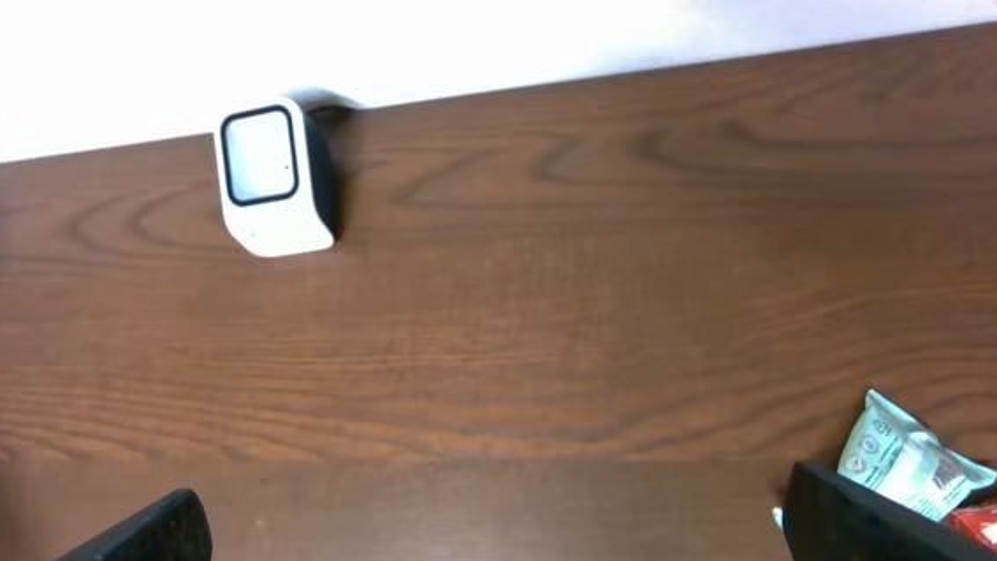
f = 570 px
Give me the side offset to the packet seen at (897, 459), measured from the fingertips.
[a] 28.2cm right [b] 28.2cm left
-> a
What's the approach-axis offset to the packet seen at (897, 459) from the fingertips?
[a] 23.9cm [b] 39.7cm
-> a
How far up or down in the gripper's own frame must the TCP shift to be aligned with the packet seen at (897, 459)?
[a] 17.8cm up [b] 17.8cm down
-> b
